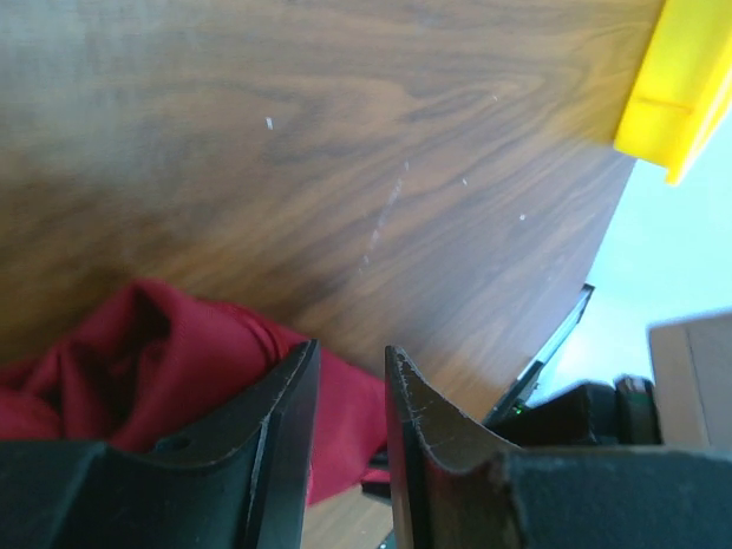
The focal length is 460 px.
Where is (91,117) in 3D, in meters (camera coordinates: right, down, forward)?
(-0.049, -0.028, 0.082)

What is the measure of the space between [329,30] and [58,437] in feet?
0.351

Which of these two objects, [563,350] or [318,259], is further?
[563,350]

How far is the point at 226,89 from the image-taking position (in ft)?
0.327

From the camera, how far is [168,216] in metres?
0.103

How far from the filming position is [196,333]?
0.096 m

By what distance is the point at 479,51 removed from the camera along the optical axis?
6.75 inches

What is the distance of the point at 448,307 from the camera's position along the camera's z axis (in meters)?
0.266

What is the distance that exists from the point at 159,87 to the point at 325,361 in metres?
0.109

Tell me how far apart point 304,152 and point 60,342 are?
0.238 feet

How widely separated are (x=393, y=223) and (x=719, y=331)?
0.107m

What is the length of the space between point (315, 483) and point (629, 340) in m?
0.707

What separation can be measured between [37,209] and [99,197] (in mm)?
11

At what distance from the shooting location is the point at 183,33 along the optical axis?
0.088 m

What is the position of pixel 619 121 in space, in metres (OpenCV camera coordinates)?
(0.220, -0.133, 0.392)

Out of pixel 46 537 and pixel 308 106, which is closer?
pixel 46 537

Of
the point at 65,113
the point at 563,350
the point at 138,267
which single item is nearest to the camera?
the point at 65,113

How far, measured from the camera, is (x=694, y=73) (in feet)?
1.114

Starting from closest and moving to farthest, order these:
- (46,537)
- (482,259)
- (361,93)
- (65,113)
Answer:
(46,537)
(65,113)
(361,93)
(482,259)

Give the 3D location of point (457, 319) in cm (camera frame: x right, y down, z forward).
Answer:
(5.7, 2.8, 28.8)

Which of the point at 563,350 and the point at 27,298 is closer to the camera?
the point at 27,298

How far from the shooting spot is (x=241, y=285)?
0.129m

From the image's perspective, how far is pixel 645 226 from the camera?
63.6 centimetres
